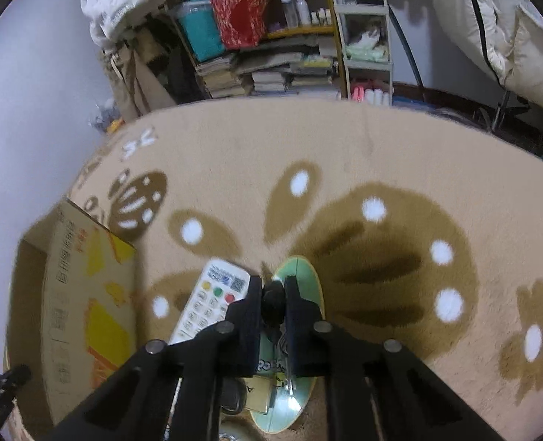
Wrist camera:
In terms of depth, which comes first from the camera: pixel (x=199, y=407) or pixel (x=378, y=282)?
Pixel (x=199, y=407).

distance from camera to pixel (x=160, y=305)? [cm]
Approx. 19.0 cm.

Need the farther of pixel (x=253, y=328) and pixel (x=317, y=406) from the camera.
Pixel (x=317, y=406).

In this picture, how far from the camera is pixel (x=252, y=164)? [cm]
Approx. 25.3 cm.

